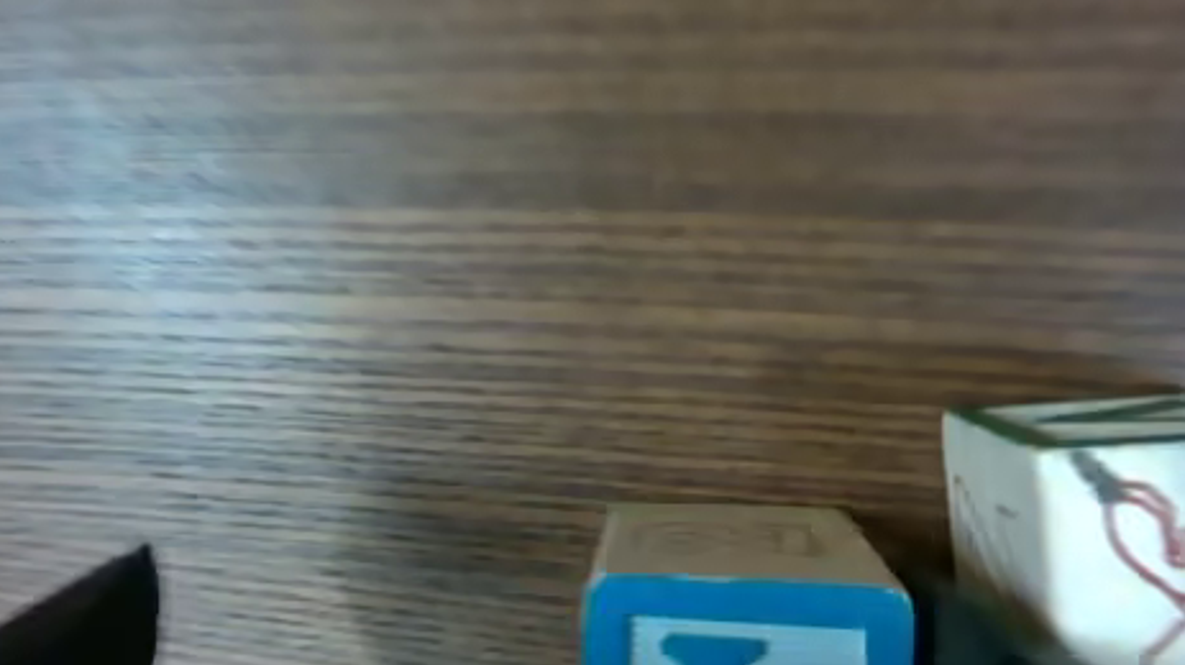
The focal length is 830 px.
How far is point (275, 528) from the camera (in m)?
0.12
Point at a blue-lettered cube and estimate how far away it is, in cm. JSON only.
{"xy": [748, 604], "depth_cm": 7.7}
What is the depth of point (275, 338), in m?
0.12
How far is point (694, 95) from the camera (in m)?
0.11
